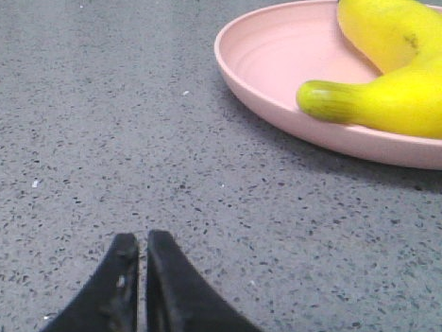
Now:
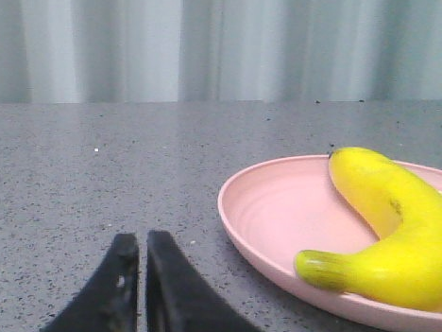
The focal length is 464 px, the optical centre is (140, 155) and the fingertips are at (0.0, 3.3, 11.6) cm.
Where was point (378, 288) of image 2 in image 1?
[386, 118]
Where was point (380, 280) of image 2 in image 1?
[389, 109]
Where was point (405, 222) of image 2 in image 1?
[420, 55]
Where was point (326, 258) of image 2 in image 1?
[333, 87]
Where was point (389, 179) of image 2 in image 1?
[405, 14]
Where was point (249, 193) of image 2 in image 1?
[249, 41]
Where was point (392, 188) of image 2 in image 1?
[408, 22]
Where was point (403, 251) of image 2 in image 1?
[417, 80]
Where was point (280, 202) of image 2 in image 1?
[282, 50]
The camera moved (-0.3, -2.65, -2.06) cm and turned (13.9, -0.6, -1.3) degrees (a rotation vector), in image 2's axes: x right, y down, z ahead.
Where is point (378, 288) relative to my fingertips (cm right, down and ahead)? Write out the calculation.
In image 1: (386, 118)
Lens distortion: small
Corrected for the turn = (386, 118) rotated by (-13.9, 0.6, 1.3) degrees = (395, 237)
Disparity in y = 237 - 288 = -51 px
Pixels from centre = 237 - 155 = 82 px
Depth = (focal length * move down - pixels from centre * move ahead) / disparity = (464 * (-2.65) - 82 * (-2.06)) / (-51) = (-1229.6 - (-168.92)) / (-51) = -1060.68 / (-51) = 20.8 cm
Right of the camera ≈ 10.5 cm
Down from the camera ≈ 5.9 cm
Offset = (right, down, depth) - fingertips = (10.5, 5.9, 20.8) - (0.0, 3.3, 11.6) = (10.5, 2.6, 9.2) cm
If I closed now, would that point be between the fingertips? no
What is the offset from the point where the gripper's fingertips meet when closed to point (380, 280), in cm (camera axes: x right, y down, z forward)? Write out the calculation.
In image 1: (389, 109)
Lens distortion: small
Corrected for the turn = (389, 109) rotated by (-13.9, 0.6, 1.3) degrees = (397, 228)
Disparity in y = 228 - 280 = -52 px
Pixels from centre = 228 - 155 = 73 px
Depth = (focal length * move down - pixels from centre * move ahead) / disparity = (464 * (-2.65) - 73 * (-2.06)) / (-52) = (-1229.6 - (-150.38)) / (-52) = -1079.22 / (-52) = 20.8 cm
Right of the camera ≈ 10.6 cm
Down from the camera ≈ 5.5 cm
Offset = (right, down, depth) - fingertips = (10.6, 5.5, 20.8) - (0.0, 3.3, 11.6) = (10.6, 2.2, 9.2) cm
If I closed now, would that point be between the fingertips? no
